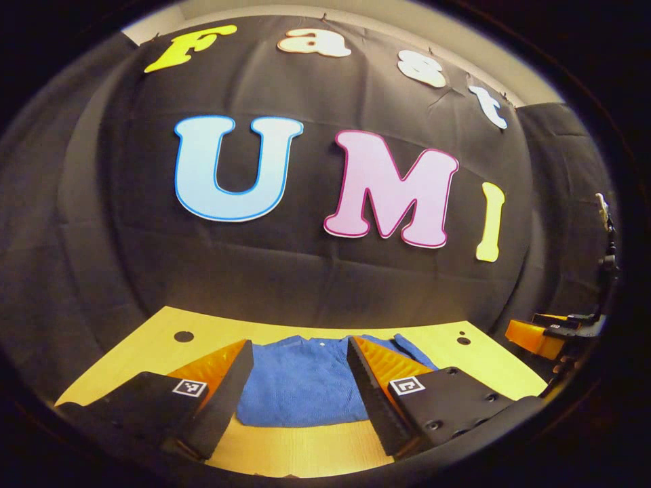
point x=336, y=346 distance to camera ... 484 millimeters
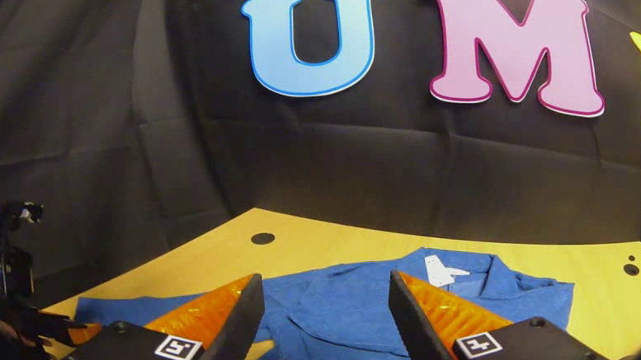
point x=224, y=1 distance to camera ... 502 millimeters
